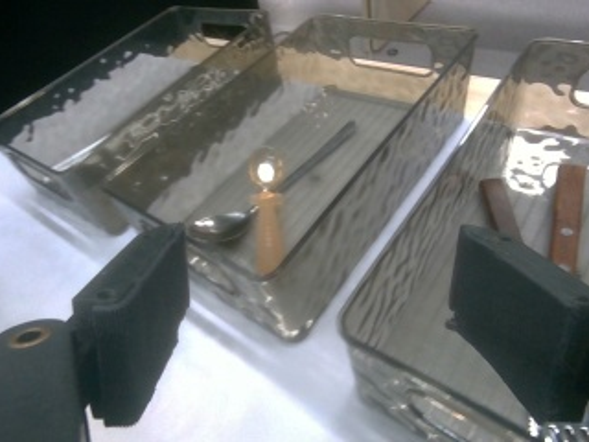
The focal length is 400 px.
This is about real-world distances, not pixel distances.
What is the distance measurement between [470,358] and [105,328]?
8.34 inches

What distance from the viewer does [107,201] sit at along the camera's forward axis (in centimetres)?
31.9

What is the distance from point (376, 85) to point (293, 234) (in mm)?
190

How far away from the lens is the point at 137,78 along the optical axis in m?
0.467

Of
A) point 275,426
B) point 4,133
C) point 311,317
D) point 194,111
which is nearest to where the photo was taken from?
point 275,426

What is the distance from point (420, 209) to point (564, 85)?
184mm

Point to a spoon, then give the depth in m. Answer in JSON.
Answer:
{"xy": [269, 190], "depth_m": 0.328}

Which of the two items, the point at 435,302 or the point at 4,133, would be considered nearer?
the point at 435,302

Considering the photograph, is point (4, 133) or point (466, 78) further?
point (4, 133)

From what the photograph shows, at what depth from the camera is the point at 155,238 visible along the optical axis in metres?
0.086

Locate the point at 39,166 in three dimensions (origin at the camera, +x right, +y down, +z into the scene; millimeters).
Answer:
(-195, -42, 298)

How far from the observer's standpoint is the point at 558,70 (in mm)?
289

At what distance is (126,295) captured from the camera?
0.066 metres

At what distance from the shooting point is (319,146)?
0.368 m

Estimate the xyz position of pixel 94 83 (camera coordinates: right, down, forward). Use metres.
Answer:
(-0.218, -0.149, 0.427)

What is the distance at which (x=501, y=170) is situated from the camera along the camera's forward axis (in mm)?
309

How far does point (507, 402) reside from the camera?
0.673 feet
